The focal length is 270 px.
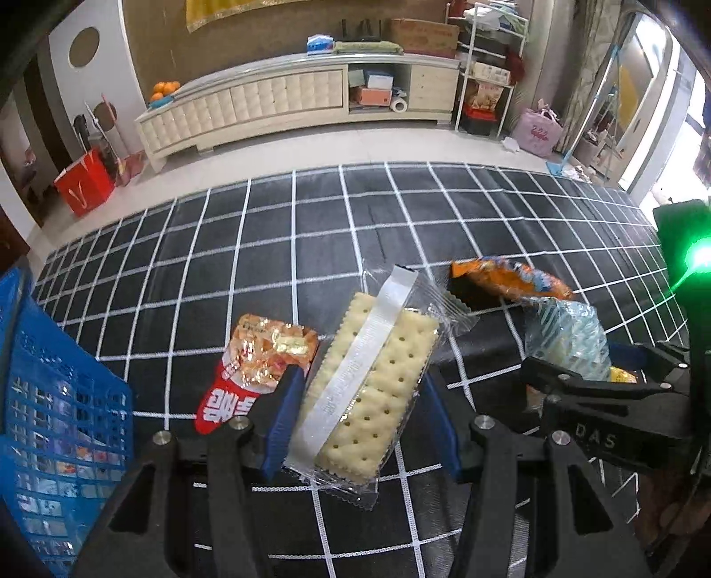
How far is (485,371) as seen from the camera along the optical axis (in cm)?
16.1

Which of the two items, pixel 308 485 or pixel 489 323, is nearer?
pixel 308 485

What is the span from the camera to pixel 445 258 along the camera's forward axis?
210mm

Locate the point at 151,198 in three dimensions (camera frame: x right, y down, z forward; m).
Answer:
(-1.037, -0.498, 0.989)

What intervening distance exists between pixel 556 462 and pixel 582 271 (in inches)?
9.57

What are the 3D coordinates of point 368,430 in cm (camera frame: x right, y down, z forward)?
(0.3, 5.2, 9.9)

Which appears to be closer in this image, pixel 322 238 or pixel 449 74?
pixel 322 238

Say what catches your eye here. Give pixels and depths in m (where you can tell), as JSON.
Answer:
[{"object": "pink bag", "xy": [538, 131], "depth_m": 1.076}, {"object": "black checked cloth", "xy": [266, 249], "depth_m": 0.214}, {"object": "long cream cabinet", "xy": [288, 98], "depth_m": 1.021}, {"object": "blue plastic basket", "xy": [57, 400]}, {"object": "red bag", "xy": [84, 182]}]

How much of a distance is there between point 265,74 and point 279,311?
4.278 ft

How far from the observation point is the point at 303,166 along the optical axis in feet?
3.361

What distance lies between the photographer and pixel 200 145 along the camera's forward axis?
1.091 m

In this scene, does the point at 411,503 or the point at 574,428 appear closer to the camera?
the point at 574,428

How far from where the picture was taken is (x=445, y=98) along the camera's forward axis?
1.126m

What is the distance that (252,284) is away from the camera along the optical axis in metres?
0.195

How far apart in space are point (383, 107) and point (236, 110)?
0.753m

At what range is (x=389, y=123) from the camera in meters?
1.254

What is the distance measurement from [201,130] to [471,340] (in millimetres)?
1521

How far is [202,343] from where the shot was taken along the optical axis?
0.556 feet
